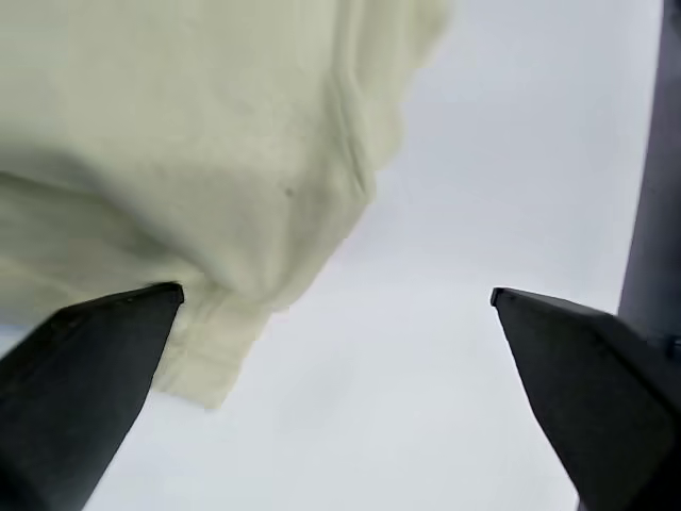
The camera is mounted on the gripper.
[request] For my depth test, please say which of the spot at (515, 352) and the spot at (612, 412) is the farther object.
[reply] The spot at (515, 352)
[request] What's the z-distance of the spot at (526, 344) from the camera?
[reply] 3.3 in
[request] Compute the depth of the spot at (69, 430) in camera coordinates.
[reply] 2.3 in
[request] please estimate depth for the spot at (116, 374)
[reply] 2.8 in
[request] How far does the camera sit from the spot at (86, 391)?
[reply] 2.4 in
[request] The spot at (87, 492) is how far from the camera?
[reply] 2.5 in
